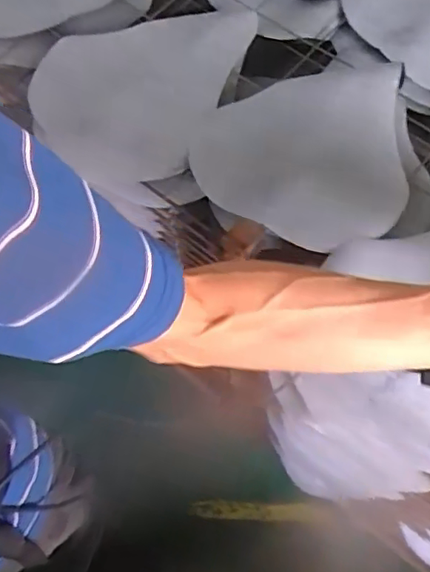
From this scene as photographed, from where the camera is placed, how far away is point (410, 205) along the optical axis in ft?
2.097

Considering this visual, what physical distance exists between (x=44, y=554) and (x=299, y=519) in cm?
91.3

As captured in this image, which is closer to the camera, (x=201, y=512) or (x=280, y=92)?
(x=280, y=92)

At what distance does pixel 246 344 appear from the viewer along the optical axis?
422 millimetres

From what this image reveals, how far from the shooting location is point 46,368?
4.727 ft

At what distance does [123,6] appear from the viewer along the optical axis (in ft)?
2.613

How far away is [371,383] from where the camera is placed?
585 mm

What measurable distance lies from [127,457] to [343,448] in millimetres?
755

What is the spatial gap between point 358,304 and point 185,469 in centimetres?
113.7

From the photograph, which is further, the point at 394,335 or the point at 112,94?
the point at 112,94

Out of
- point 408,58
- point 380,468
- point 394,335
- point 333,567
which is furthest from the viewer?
point 333,567

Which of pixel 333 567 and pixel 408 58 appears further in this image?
pixel 333 567

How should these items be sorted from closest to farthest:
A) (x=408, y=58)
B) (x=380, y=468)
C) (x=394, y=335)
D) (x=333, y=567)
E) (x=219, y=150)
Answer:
1. (x=394, y=335)
2. (x=219, y=150)
3. (x=408, y=58)
4. (x=380, y=468)
5. (x=333, y=567)

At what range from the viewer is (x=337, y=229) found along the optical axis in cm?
63.0

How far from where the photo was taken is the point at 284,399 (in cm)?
80.5

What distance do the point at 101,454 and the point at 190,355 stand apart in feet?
3.677

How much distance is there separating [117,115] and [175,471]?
1004 mm

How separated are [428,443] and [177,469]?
95.6cm

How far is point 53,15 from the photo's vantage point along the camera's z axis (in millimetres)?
846

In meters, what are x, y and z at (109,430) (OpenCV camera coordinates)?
(-0.256, 0.352, 1.446)

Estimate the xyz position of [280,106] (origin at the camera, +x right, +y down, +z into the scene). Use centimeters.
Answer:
(7.8, -21.3, 68.2)

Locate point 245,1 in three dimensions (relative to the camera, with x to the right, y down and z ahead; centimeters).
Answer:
(4.2, -39.4, 79.0)

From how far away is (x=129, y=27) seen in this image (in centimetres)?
76.6
